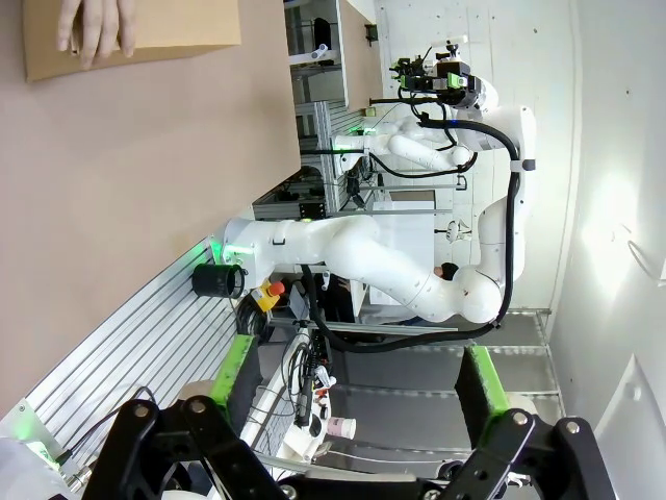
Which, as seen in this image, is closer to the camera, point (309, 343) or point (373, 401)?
point (309, 343)

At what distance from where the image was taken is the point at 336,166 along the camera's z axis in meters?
1.87

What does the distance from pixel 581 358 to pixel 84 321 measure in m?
3.86

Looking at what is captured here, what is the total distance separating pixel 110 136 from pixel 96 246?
6.00 inches

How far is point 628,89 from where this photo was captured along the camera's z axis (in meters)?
1.98

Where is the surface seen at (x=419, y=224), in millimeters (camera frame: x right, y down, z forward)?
(522, -186, 2222)

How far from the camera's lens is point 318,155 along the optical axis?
1.85m

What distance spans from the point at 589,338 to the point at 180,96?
3.62 meters

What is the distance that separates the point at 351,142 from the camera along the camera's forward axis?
198.4 cm

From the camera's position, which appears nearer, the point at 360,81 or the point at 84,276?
the point at 84,276

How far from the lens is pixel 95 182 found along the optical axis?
1.388 feet

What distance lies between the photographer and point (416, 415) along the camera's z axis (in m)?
3.19

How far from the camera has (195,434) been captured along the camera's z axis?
85mm

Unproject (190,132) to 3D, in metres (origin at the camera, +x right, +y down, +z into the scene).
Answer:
(-0.254, -0.219, 0.619)

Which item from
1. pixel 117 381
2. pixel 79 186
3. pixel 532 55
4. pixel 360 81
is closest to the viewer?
pixel 79 186

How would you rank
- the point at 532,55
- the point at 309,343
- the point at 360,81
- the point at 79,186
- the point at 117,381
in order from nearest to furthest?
the point at 79,186 < the point at 117,381 < the point at 309,343 < the point at 360,81 < the point at 532,55

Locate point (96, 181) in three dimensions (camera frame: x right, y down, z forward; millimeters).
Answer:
(-313, -97, 425)

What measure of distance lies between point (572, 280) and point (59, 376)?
4.17 metres

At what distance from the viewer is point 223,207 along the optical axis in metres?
0.73

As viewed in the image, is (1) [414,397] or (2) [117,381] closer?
(2) [117,381]

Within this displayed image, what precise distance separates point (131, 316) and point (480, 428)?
698mm

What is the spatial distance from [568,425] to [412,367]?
388.4 centimetres

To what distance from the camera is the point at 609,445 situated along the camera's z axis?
2144mm
